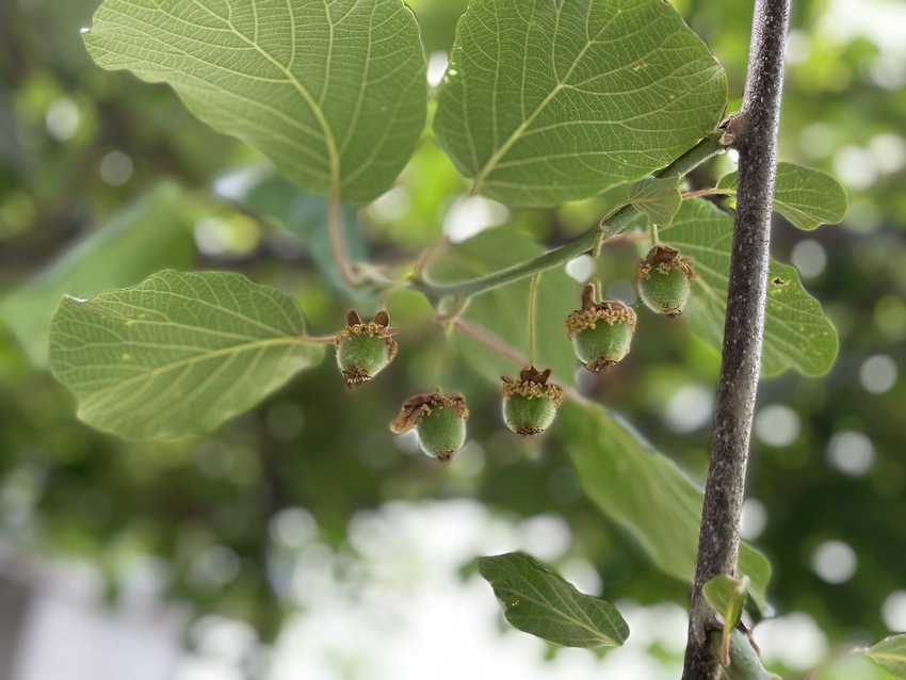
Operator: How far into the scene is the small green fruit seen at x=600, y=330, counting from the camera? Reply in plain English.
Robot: About 14 in from the camera.
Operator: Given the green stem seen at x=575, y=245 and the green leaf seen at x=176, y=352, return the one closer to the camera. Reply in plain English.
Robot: The green stem is nearer.
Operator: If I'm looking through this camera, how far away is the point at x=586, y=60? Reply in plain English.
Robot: 14 in, roughly.
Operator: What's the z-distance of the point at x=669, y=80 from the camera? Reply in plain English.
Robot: It's roughly 14 in from the lens.
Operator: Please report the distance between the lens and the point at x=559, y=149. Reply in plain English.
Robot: 16 in from the camera.
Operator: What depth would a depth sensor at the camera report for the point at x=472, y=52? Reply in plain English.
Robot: 15 in or so.
